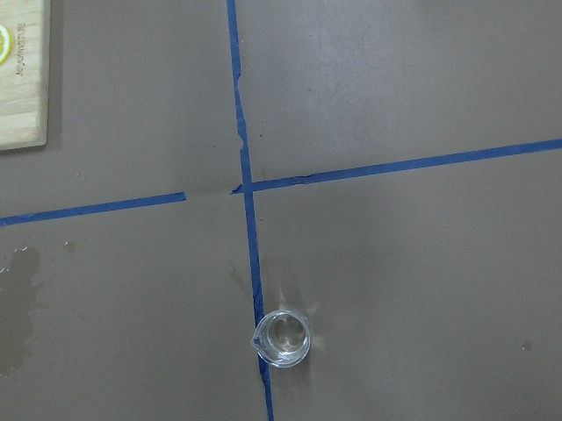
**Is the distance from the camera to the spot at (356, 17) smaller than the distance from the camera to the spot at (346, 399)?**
no

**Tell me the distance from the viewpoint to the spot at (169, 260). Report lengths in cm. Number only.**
44.5

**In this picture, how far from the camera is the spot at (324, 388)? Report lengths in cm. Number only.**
40.6

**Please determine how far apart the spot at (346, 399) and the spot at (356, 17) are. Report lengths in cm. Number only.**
41.3

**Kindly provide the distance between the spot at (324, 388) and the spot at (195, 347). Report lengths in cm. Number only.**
13.9

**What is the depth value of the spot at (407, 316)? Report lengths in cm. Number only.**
40.6

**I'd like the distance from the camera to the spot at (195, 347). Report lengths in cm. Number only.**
42.7

